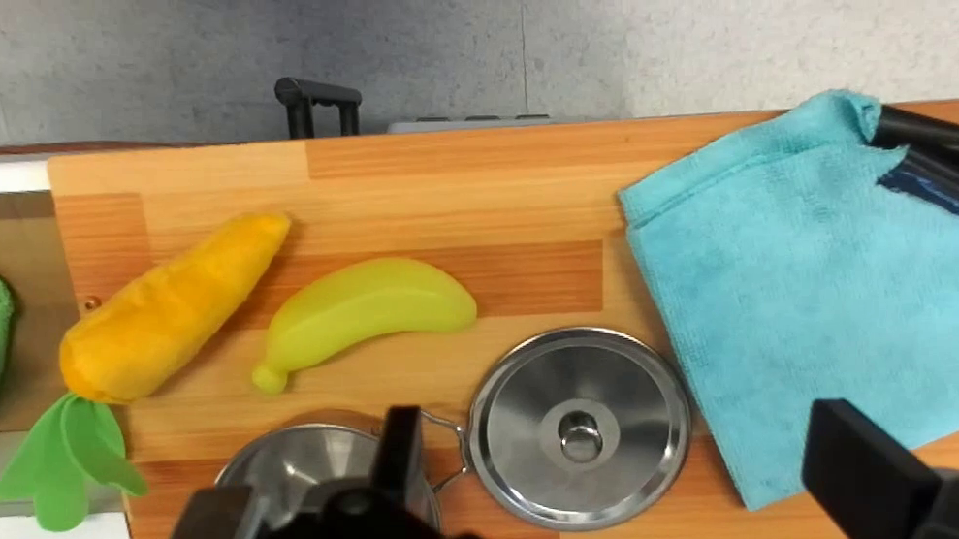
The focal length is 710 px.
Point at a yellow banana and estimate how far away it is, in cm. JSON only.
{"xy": [367, 310], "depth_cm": 28.1}
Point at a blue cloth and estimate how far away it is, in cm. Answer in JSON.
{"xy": [847, 291], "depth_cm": 27.9}
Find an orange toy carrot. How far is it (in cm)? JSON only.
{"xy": [173, 304], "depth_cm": 27.5}
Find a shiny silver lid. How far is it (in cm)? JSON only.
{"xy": [581, 435], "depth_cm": 31.5}
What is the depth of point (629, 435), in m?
0.313
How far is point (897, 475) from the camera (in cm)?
12.8
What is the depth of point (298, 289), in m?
0.304
